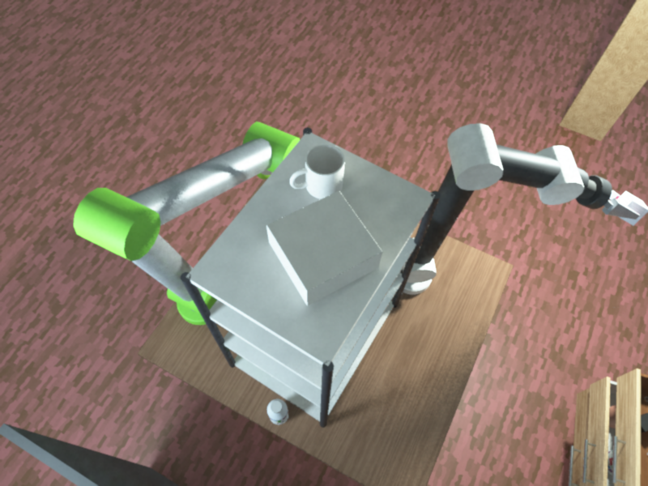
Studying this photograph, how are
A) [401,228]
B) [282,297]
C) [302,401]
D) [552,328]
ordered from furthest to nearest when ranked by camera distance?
1. [552,328]
2. [302,401]
3. [401,228]
4. [282,297]

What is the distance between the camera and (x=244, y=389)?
1.482 metres

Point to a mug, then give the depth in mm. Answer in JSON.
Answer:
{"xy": [322, 164], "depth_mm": 1072}

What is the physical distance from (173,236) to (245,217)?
1.702 metres

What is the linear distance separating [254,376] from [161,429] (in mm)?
941

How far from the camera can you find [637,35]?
239.6cm

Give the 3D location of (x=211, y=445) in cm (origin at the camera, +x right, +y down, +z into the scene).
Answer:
(-47.6, 85.1, 214.9)

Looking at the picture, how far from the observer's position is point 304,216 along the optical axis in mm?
953

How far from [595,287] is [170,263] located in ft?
7.079

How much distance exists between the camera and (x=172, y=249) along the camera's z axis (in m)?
1.222

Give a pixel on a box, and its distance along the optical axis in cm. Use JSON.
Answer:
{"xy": [324, 247], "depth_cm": 92.3}

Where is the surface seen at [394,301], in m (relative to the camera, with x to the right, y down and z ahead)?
(0.216, 0.181, 1.572)

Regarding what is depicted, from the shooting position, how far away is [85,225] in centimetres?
98.0

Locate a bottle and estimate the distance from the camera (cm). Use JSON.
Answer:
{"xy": [278, 411], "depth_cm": 133.9}

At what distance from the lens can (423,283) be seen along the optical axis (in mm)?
1611

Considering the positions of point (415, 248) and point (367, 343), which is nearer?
point (415, 248)

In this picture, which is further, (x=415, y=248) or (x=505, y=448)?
(x=505, y=448)

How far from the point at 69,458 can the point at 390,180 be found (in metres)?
0.969

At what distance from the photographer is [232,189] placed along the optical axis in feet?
9.057

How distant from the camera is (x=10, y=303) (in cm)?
243.5
